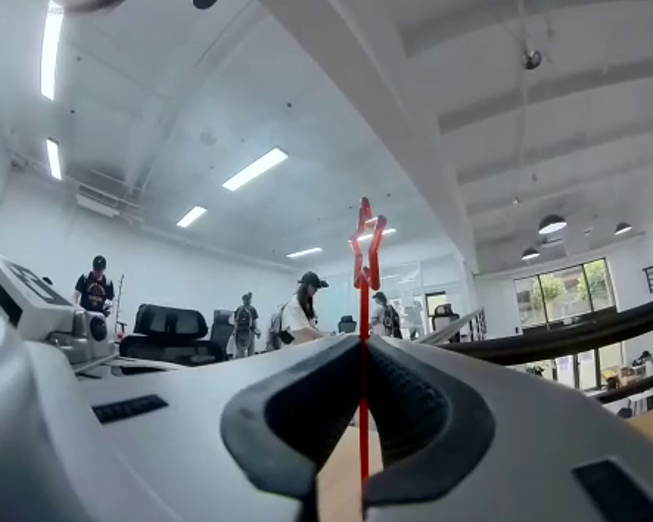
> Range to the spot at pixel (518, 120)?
228 centimetres
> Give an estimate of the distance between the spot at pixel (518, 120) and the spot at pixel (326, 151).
331 centimetres
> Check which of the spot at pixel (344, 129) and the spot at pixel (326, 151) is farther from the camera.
the spot at pixel (326, 151)
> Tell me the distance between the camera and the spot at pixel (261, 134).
318 centimetres
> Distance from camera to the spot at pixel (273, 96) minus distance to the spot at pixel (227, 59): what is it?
66 centimetres
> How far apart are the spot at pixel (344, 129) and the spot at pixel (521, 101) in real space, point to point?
281 centimetres
